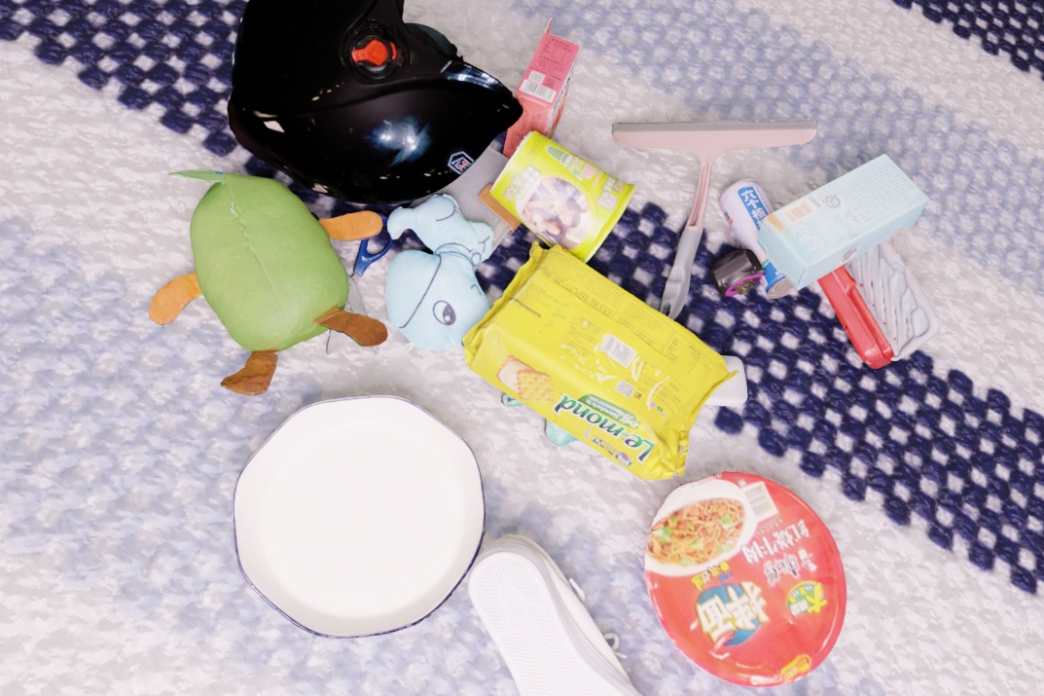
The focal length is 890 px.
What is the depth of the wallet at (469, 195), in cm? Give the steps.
Opposite edges: (452, 181), (509, 234)
Real size ≈ 8.3 cm
Size in the image = sqrt((509 - 452)^2 + (234 - 181)^2) = 78 px
Depth = focal length * real size / size in the image = 890 * 8.3 / 78 = 94.7 cm
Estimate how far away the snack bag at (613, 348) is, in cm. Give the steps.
Opposite edges: (468, 332), (683, 470)
Real size ≈ 24.5 cm
Size in the image = sqrt((683 - 468)^2 + (470 - 332)^2) = 255 px
Depth = focal length * real size / size in the image = 890 * 24.5 / 255 = 85.5 cm
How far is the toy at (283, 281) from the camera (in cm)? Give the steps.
Opposite edges: (152, 320), (380, 322)
Real size ≈ 21.3 cm
Size in the image = sqrt((380 - 152)^2 + (322 - 320)^2) = 228 px
Depth = focal length * real size / size in the image = 890 * 21.3 / 228 = 83.1 cm
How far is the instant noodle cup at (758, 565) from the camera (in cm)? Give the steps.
Opposite edges: (744, 472), (744, 685)
Real size ≈ 19.5 cm
Size in the image = 685 - 472 = 213 px
Depth = focal length * real size / size in the image = 890 * 19.5 / 213 = 81.5 cm
